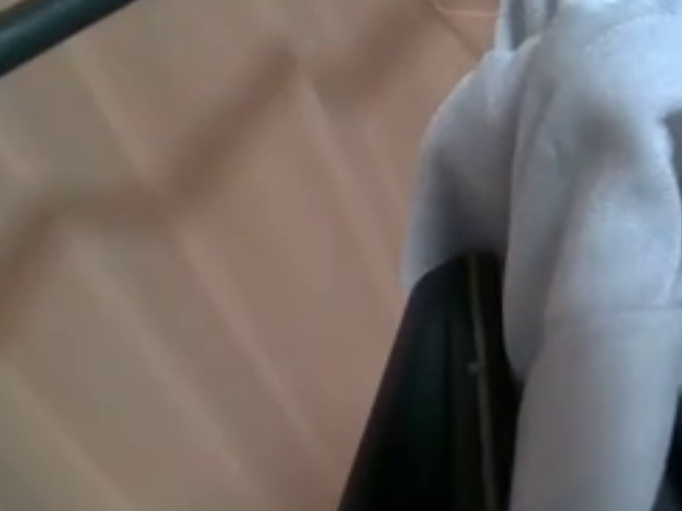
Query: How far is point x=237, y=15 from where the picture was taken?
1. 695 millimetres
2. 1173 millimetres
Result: 1. 695 millimetres
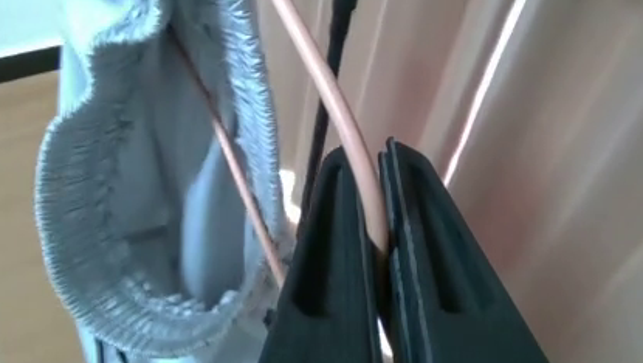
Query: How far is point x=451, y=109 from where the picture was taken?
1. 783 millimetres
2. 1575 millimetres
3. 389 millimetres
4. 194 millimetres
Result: 1. 783 millimetres
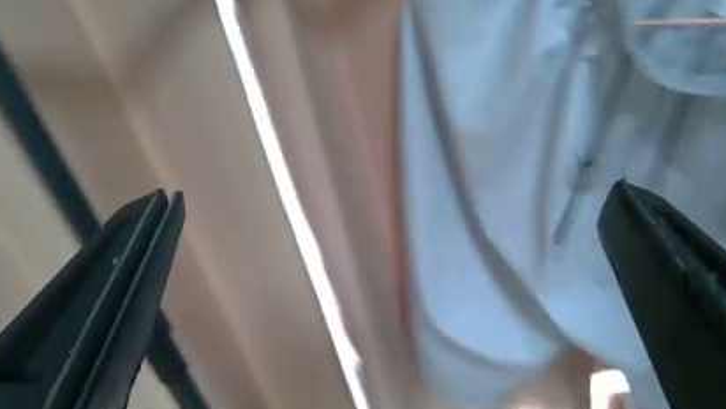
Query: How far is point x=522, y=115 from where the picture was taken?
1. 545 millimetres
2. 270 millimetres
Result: 1. 545 millimetres
